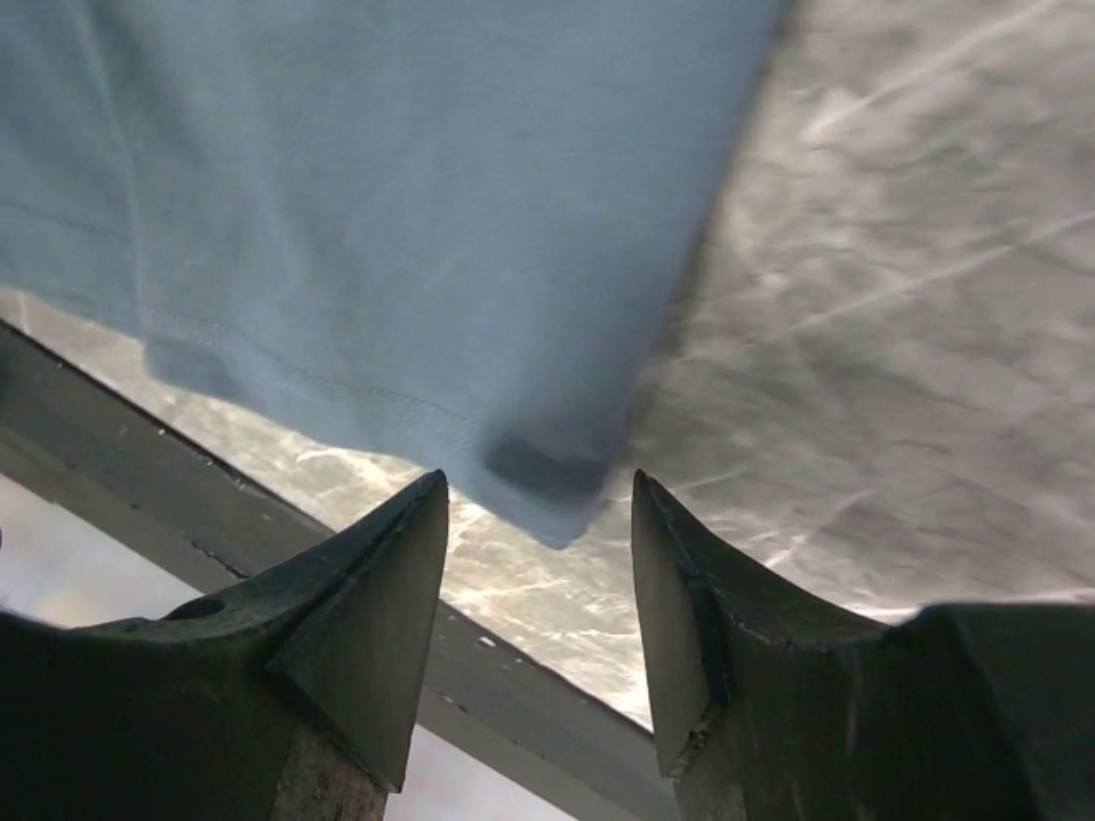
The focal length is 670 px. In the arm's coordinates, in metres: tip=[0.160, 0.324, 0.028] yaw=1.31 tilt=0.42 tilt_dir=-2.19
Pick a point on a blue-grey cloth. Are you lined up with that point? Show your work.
Blue-grey cloth: pixel (397, 226)
Spot straight below the gripper: (554, 461)
Gap right in the picture ~ -0.035 m
Gap up in the picture ~ 0.051 m
Picture right, in the arm's axes = (cos(yaw), sin(yaw)) = (cos(1.31), sin(1.31)) = (0.258, 0.966)
Picture up, in the arm's axes = (-sin(yaw), cos(yaw)) = (-0.966, 0.258)
Move = gap right * picture right + gap up * picture up = -0.035 * (0.258, 0.966) + 0.051 * (-0.966, 0.258) = (-0.058, -0.021) m
New position = tip + move = (0.160, 0.324) + (-0.058, -0.021) = (0.102, 0.303) m
Length of the move = sqrt((-0.058)**2 + (-0.021)**2) = 0.062 m
Lined up (within 0.02 m)? 0.062 >= 0.02, so no
